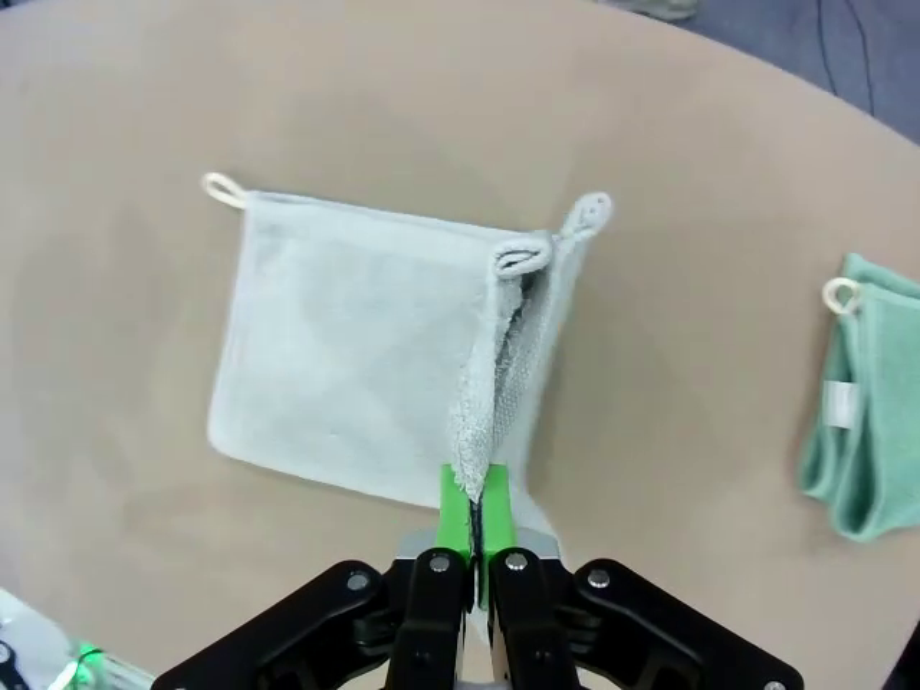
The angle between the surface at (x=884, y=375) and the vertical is 73 degrees.
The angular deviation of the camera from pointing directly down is 5 degrees.
